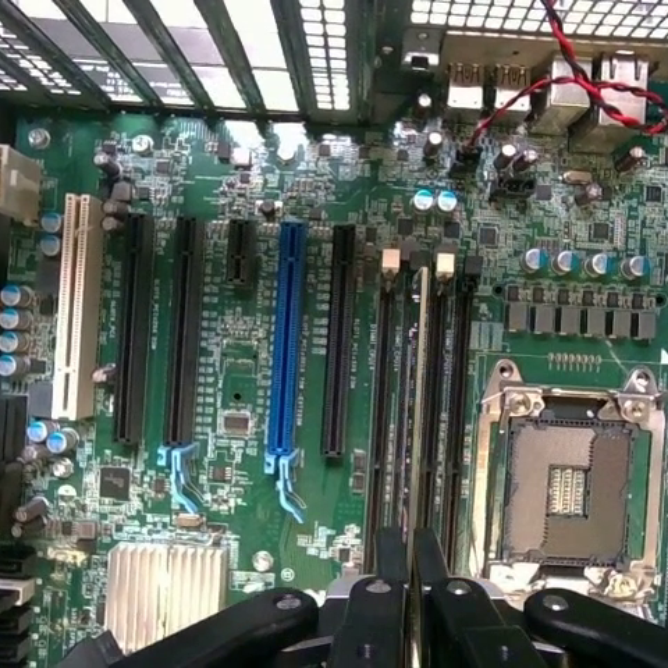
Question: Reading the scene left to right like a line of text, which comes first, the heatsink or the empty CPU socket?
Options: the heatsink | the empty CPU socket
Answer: the heatsink

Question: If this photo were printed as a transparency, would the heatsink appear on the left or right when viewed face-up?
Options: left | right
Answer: left

